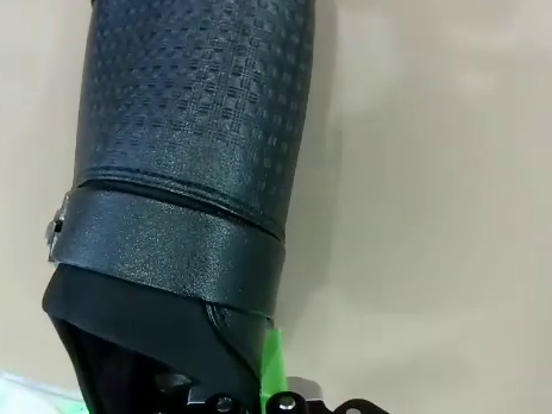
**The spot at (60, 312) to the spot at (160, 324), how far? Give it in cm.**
Approx. 2.8 cm

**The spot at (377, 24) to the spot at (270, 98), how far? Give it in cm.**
Approx. 8.0 cm

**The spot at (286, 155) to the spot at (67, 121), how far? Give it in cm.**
Approx. 14.2 cm

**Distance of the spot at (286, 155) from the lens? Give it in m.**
Approx. 0.118 m

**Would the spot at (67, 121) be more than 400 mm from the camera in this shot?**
No

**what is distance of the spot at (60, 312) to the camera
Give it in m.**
Approx. 0.099 m

